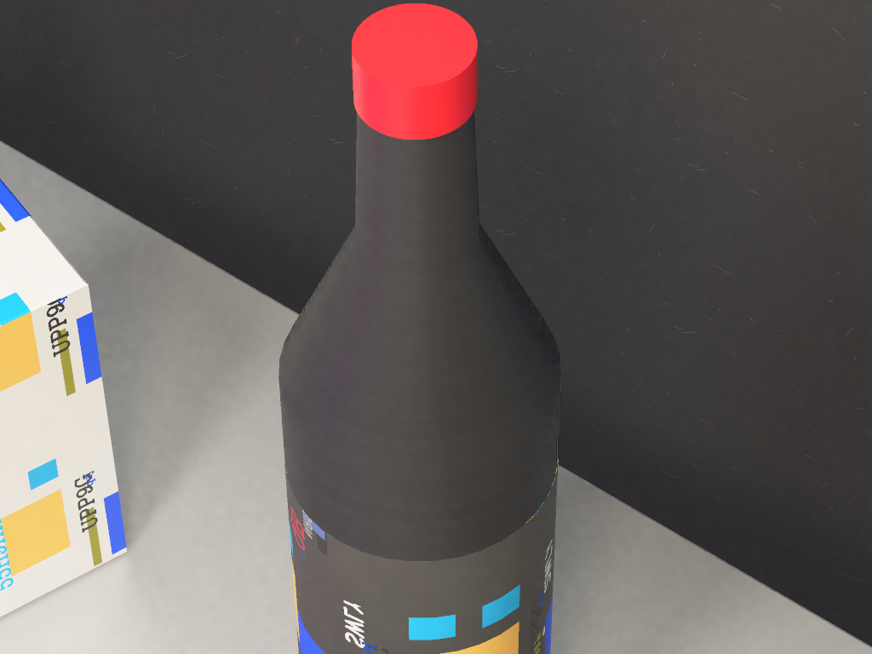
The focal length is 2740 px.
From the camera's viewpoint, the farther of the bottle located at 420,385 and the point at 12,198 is the point at 12,198.
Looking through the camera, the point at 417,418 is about 70.3cm away.
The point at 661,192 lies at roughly 104.4cm from the camera.
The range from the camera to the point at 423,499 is 71.7cm.
